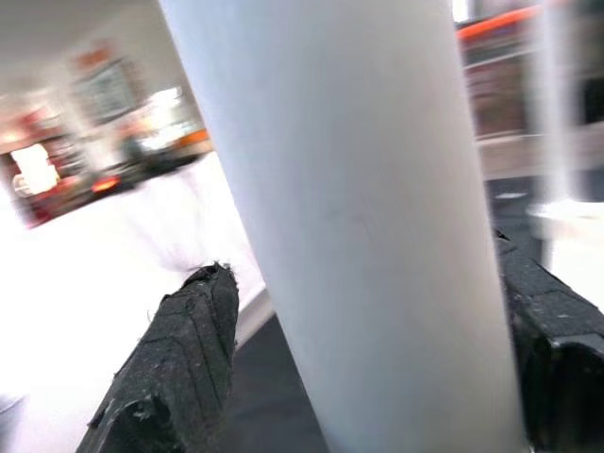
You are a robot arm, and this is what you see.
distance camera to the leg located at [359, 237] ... 5.5 centimeters
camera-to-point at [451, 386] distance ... 6.1 centimeters
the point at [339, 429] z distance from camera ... 7.1 centimeters
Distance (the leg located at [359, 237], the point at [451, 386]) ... 3.0 centimeters
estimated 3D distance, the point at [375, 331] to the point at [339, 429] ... 2.5 centimeters
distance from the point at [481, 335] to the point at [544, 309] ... 1.3 centimeters
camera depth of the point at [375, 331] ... 6.0 centimeters
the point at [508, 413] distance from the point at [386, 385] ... 2.3 centimeters
